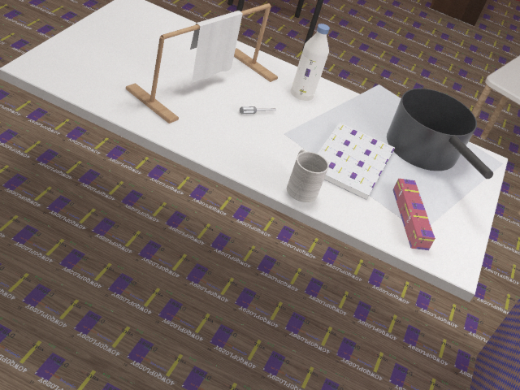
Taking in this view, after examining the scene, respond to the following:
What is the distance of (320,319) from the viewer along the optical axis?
2272 mm

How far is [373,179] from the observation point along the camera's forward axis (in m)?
1.636

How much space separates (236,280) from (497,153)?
5.351ft

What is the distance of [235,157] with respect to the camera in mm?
1602

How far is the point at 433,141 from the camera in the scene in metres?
1.687

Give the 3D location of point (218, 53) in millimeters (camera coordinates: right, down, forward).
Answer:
(-105, -355, 1736)

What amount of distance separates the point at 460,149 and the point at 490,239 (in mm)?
1279

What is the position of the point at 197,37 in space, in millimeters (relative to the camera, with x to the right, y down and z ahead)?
(-150, -379, 1671)

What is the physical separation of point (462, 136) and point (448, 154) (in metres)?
0.058

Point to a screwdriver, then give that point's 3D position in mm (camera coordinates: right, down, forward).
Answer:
[253, 110], at (-15, -213, 1735)

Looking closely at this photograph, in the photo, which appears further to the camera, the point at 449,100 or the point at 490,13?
the point at 490,13

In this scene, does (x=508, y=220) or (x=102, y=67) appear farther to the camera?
(x=508, y=220)

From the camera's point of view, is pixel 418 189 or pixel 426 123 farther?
pixel 426 123

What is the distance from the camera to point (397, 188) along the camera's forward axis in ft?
5.311

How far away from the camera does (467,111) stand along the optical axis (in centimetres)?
178.9

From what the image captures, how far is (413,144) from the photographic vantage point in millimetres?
1713

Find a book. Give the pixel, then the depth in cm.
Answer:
(354, 160), 167.4 cm

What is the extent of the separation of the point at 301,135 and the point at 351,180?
0.198 metres

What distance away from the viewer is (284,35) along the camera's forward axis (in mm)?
3671
